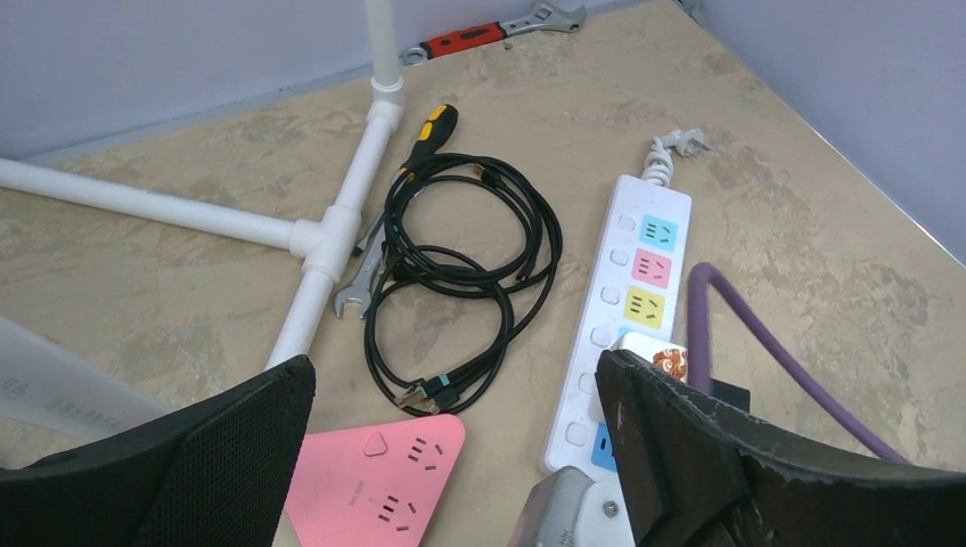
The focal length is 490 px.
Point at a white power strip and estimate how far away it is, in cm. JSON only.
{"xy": [631, 296], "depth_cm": 42.7}
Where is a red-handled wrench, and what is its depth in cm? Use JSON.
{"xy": [490, 29], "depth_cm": 63.0}
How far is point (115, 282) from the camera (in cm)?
41.0
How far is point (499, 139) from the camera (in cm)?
54.0
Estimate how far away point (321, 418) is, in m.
0.377
